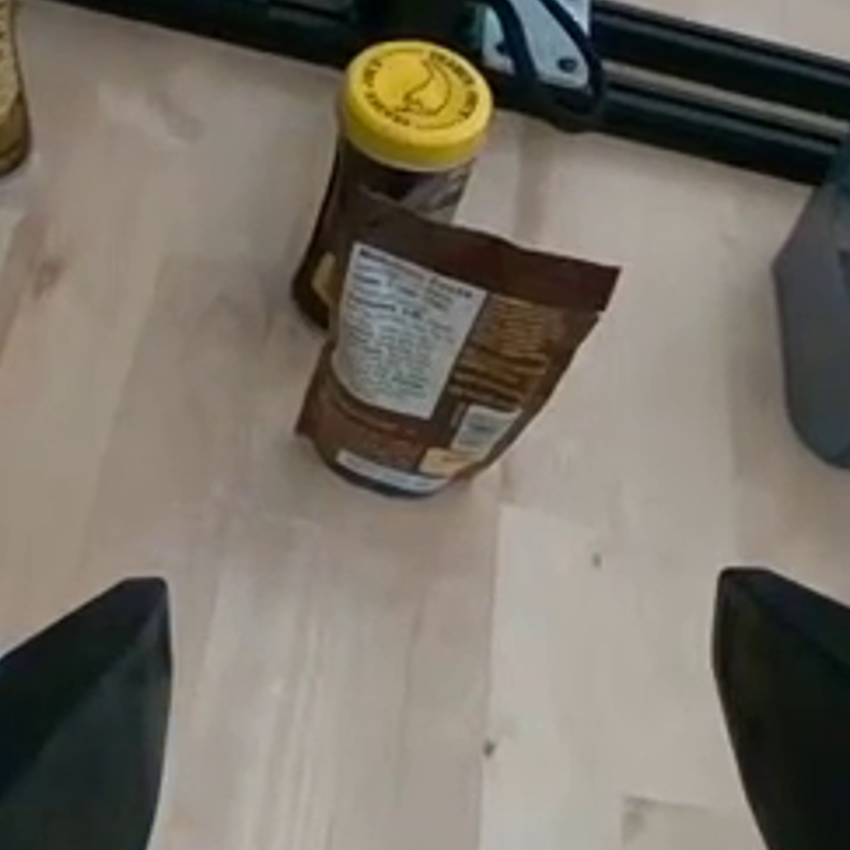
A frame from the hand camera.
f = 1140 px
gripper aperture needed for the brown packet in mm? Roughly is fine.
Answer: 70 mm
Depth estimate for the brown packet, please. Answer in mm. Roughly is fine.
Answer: 330 mm
